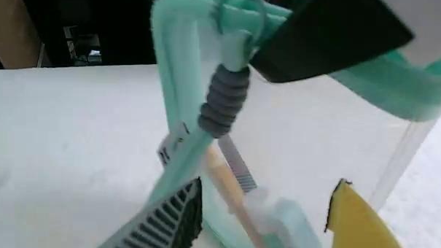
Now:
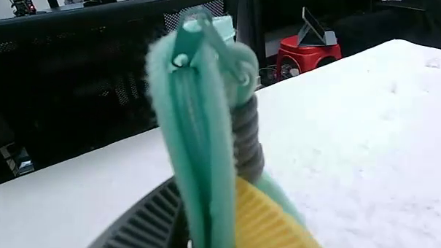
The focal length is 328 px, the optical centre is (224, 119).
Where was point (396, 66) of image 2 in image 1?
out of view
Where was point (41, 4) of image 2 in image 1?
out of view
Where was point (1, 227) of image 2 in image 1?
[76, 108]
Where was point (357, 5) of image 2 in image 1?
out of view
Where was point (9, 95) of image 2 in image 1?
out of view
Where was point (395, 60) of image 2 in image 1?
out of view
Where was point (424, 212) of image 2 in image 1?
out of view
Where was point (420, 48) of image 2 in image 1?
out of view
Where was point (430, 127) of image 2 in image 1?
out of view
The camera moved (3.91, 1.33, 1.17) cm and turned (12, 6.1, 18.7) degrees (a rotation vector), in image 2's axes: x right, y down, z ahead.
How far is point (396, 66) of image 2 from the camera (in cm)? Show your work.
Match in image 1: out of view, so can't triangulate
Estimated depth ≈ 56.7 cm
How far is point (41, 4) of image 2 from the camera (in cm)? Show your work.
Match in image 1: out of view, so can't triangulate
Estimated depth ≈ 138.4 cm
